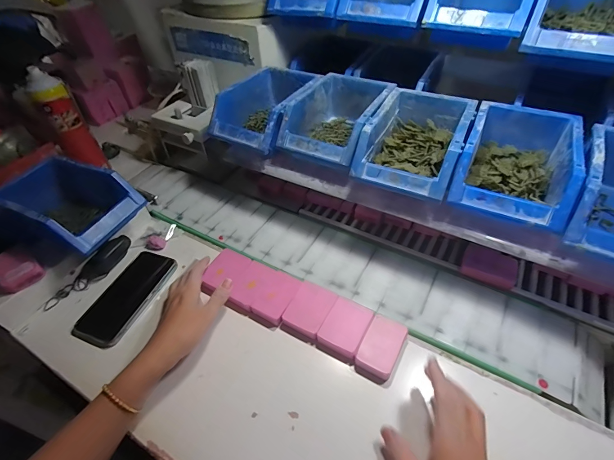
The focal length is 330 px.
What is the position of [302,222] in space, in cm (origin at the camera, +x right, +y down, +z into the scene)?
(-0.8, -1.3, 57.3)

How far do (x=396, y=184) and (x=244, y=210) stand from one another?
287 millimetres

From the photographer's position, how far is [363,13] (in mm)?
481

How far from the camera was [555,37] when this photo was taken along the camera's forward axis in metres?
0.400

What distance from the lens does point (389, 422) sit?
1.190 ft

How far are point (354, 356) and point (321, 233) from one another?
0.691 ft

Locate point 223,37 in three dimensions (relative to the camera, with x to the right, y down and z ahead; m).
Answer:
(-0.156, -0.362, 0.622)

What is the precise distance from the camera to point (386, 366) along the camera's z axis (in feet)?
1.290

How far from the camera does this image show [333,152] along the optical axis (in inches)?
18.28

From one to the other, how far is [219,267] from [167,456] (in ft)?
0.764

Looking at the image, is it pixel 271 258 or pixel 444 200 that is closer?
pixel 444 200

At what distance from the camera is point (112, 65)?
88.1 cm

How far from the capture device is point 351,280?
1.591 feet

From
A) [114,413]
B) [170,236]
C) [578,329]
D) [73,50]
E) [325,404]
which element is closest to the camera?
[114,413]

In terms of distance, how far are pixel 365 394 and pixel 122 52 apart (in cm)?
114.1

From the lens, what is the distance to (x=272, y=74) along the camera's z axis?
60.3 centimetres

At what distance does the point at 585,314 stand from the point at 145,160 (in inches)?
33.08

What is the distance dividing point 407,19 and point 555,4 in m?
0.224

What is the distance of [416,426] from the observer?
0.355m

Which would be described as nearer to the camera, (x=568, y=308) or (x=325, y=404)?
(x=325, y=404)

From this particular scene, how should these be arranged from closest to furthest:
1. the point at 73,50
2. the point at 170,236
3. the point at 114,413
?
the point at 114,413, the point at 170,236, the point at 73,50

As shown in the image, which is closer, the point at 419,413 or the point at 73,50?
the point at 419,413

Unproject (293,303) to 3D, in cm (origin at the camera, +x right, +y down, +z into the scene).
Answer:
(-1.8, 9.9, 44.9)
